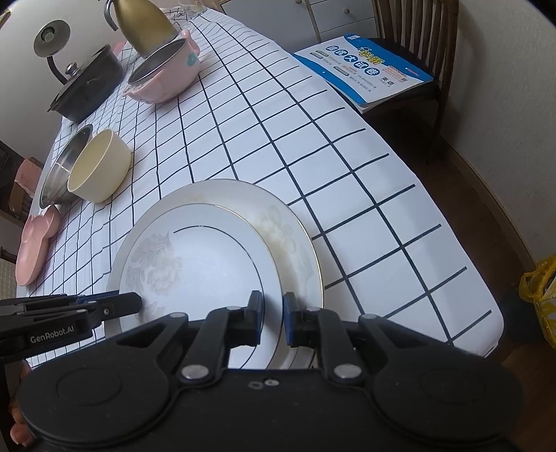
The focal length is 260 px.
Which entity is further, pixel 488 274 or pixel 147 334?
pixel 488 274

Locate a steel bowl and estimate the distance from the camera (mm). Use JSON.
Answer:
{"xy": [64, 167], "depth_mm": 412}

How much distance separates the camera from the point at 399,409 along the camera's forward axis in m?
0.04

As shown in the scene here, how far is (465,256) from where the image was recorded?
0.15 meters

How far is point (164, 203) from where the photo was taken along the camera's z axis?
0.643 ft

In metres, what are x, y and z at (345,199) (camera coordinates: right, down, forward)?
(0.058, -0.030, 0.198)

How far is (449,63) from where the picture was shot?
471 mm

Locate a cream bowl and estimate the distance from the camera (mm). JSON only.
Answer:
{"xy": [101, 165], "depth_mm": 274}

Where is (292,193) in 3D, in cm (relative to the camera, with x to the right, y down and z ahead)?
(1.6, -3.7, 21.7)

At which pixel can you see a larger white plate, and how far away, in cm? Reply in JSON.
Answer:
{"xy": [274, 216], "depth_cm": 16.3}

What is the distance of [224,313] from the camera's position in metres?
0.09

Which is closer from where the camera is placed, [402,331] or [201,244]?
[402,331]

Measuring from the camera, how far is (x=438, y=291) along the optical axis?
0.15 m

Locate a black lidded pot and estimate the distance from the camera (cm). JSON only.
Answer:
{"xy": [87, 87], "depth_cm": 48.7}

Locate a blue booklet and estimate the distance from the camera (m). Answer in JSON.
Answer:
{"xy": [365, 72], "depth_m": 0.636}

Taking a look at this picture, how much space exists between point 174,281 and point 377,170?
0.18m

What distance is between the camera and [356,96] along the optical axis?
607mm

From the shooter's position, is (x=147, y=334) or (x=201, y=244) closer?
(x=147, y=334)

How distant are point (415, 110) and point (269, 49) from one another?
856 millimetres

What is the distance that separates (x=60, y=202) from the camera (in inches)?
13.93

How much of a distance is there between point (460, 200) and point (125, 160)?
42.21 inches

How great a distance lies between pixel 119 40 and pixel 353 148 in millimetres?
1198

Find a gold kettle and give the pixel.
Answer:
(146, 24)
